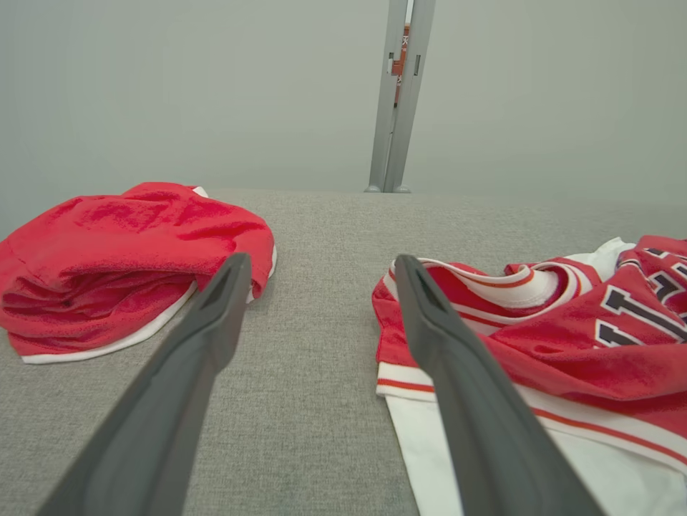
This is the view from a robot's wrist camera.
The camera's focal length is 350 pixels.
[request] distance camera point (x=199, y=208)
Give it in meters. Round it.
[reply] 0.30 meters.
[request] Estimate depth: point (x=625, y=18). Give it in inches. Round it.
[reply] 25 inches.
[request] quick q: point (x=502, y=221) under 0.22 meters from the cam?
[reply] No.
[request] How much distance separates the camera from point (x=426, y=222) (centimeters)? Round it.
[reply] 37 centimeters.
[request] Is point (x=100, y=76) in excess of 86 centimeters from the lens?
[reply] No.
